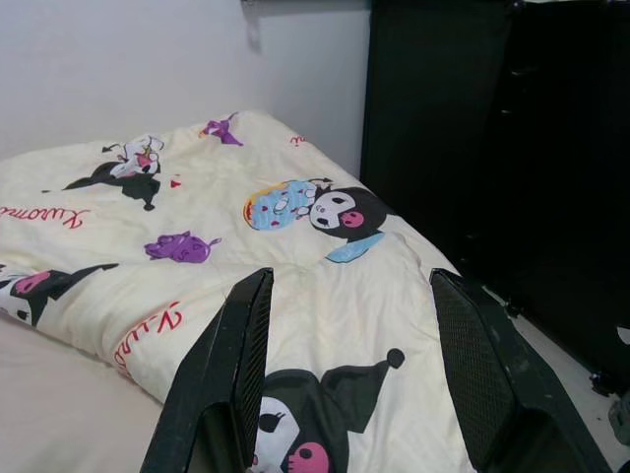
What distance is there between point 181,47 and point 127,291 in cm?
67.9

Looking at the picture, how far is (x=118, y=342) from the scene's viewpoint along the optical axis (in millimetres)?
446

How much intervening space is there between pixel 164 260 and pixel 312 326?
0.909ft

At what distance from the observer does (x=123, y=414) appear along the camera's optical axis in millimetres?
452

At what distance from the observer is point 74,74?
859 mm

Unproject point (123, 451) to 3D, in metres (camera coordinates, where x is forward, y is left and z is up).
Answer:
(0.417, 0.198, -0.229)

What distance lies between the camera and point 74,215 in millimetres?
677

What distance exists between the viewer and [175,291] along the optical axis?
47.0cm

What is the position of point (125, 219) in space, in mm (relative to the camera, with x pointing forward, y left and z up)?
(686, 323, 21)

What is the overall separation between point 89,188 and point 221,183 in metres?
0.24

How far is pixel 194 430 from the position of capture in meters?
0.06

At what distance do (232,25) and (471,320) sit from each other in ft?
3.38

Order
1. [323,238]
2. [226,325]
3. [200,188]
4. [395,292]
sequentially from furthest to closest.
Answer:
[200,188]
[323,238]
[395,292]
[226,325]

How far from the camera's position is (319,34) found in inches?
42.17

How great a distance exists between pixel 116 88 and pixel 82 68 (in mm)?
73

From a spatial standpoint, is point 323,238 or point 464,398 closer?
point 464,398

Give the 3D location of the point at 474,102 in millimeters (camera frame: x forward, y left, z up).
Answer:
(870, -350, 280)

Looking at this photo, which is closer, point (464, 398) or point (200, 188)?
point (464, 398)

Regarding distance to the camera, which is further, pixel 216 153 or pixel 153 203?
pixel 216 153

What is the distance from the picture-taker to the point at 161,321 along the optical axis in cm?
44.2

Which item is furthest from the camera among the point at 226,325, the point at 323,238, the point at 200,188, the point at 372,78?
the point at 372,78

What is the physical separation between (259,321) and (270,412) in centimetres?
31.8

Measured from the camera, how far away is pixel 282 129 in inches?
36.87
